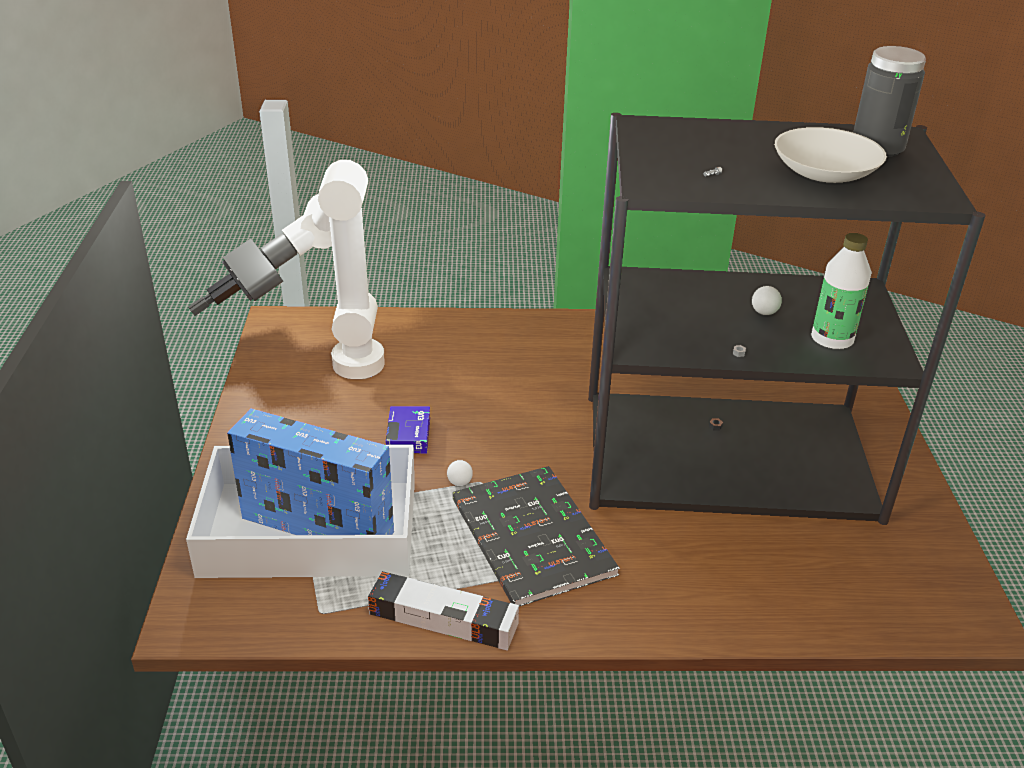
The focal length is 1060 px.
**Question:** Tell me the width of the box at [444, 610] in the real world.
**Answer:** I'd say 6 cm.

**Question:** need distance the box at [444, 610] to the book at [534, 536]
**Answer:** ~21 cm

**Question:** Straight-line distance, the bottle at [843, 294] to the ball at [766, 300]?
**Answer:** Roughly 12 cm.

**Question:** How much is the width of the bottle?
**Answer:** Something like 6 cm.

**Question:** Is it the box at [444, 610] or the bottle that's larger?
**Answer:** I'd go with the box.

